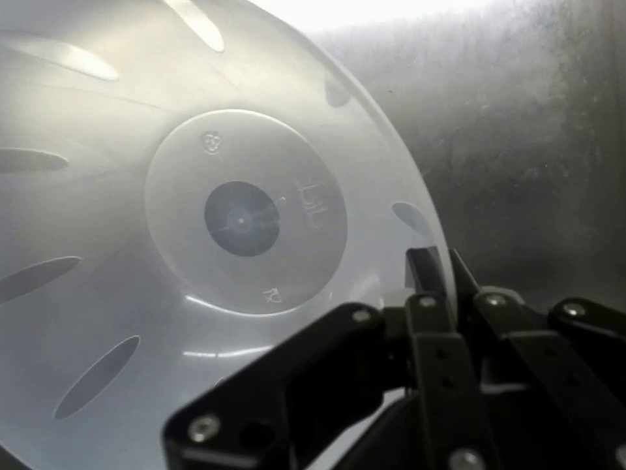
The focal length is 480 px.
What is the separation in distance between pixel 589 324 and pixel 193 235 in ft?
0.608

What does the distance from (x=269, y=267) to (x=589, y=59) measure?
18.2cm

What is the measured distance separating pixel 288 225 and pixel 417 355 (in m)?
0.149

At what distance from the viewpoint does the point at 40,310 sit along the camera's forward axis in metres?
0.222

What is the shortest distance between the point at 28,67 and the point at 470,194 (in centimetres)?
19.9

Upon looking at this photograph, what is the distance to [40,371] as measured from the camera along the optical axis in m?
0.215

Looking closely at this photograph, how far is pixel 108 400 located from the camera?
221 mm

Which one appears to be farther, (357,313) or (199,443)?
(357,313)

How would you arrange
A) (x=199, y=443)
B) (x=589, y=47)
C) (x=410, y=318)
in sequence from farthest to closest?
1. (x=589, y=47)
2. (x=410, y=318)
3. (x=199, y=443)

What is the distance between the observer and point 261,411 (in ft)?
0.293

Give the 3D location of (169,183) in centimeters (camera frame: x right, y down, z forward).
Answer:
(-6.9, -2.5, 23.6)

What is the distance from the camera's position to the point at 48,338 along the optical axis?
221mm

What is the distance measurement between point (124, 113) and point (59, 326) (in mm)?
100

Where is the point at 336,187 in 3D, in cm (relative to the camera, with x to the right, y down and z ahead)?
(1.1, -2.2, 22.1)

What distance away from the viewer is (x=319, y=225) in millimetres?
232

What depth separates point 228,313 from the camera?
252 mm

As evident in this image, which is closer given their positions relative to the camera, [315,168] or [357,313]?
[357,313]

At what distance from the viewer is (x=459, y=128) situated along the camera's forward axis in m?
0.237

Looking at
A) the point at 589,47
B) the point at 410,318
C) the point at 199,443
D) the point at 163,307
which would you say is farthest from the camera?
the point at 163,307

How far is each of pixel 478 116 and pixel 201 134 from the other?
13.5 cm

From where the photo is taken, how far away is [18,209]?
21.5cm

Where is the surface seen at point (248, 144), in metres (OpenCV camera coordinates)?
(-0.029, -0.042, 0.223)

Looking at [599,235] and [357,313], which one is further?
[599,235]
